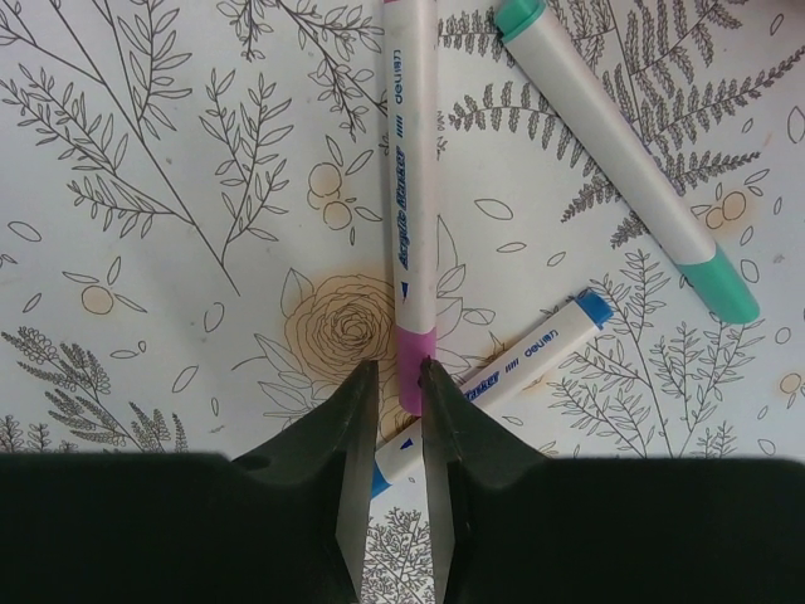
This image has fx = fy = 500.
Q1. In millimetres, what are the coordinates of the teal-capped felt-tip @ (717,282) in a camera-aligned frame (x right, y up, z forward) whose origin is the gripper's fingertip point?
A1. (98, 27, 2)

